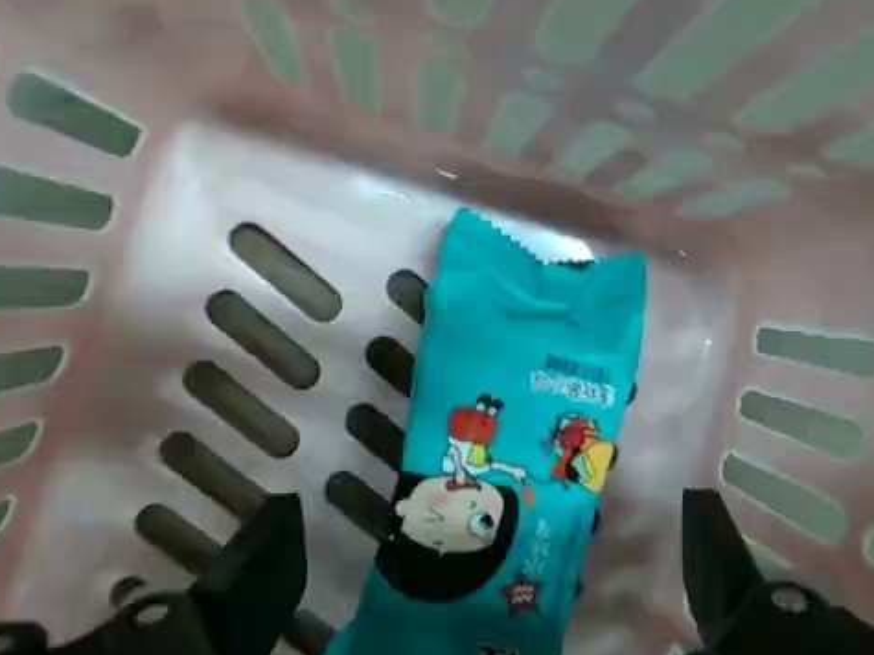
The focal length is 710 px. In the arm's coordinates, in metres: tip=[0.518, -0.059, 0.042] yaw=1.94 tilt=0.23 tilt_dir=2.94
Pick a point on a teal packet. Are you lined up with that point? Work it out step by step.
Teal packet: pixel (501, 453)
Where the gripper would land: (498, 502)
Gap right in the image ≈ 0.000 m
Gap up in the image ≈ 0.012 m
Image right, in the arm's axes = (cos(yaw), sin(yaw)) = (cos(1.94), sin(1.94)) = (-0.361, 0.933)
Image up, in the arm's axes = (-sin(yaw), cos(yaw)) = (-0.933, -0.361)
Move = gap right · image right + gap up · image up = 0.000 · (-0.361, 0.933) + 0.012 · (-0.933, -0.361) = (-0.011, -0.004) m
New position = tip + move = (0.518, -0.059) + (-0.011, -0.004) = (0.507, -0.063) m
Length of the move = √((-0.011)² + (-0.004)²) = 0.012 m
Lined up (within 0.02 m)? 0.012 < 0.02, so yes
